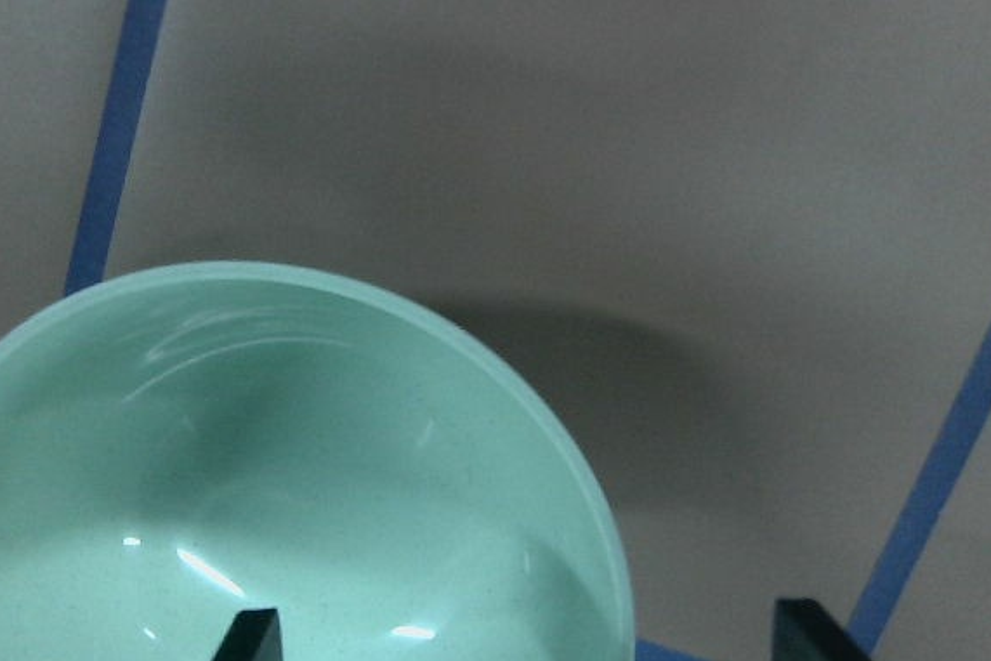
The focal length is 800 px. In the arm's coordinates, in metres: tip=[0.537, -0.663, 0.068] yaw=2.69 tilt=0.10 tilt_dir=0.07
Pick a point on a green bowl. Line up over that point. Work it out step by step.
Green bowl: pixel (249, 523)
Where the gripper would land: (524, 541)
Error right in the picture ≈ -0.073 m
Error up in the picture ≈ 0.000 m
Picture right, in the arm's axes = (cos(yaw), sin(yaw)) = (cos(2.69), sin(2.69)) = (-0.900, 0.436)
Picture up, in the arm's axes = (-sin(yaw), cos(yaw)) = (-0.436, -0.900)
Move = error right × picture right + error up × picture up = -0.073 × (-0.900, 0.436) + 0.000 × (-0.436, -0.900) = (0.066, -0.032) m
New position = tip + move = (0.537, -0.663) + (0.066, -0.032) = (0.603, -0.695) m
Distance to move = √(0.066² + (-0.032)²) = 0.073 m
Lined up already (within 0.02 m)? 0.073 ≥ 0.02, so no
